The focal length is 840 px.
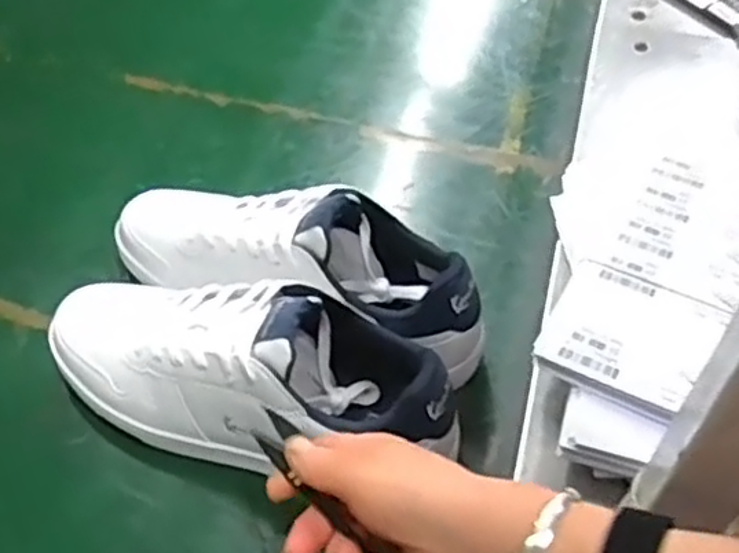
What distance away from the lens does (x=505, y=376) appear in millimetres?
625

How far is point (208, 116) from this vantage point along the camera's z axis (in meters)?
0.817

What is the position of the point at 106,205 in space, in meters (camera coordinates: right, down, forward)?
(-0.236, -0.064, 0.742)

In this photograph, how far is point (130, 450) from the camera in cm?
59.3

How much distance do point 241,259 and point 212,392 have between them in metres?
0.104

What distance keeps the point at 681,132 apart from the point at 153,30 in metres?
0.547

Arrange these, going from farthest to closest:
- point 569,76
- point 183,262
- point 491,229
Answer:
point 569,76
point 491,229
point 183,262

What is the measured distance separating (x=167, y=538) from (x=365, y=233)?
0.831 ft

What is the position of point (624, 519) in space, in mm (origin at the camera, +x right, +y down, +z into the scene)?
(106, 102, 363)

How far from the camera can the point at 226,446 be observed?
56.2 cm

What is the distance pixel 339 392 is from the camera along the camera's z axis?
569mm

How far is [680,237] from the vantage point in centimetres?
63.2

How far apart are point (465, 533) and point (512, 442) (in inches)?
8.70

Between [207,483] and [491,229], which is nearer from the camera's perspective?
[207,483]

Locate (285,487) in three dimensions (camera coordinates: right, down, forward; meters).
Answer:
(-0.045, 0.112, 0.448)

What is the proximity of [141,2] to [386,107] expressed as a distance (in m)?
0.321

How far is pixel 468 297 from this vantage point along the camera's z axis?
56.5cm

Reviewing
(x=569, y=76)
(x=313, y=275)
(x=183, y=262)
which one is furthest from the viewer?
(x=569, y=76)

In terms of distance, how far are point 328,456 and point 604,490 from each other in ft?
0.703

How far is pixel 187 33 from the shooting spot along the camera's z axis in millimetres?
904

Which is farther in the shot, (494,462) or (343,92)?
(343,92)

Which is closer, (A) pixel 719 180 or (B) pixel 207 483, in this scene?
(B) pixel 207 483

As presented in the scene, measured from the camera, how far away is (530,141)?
79.2 cm
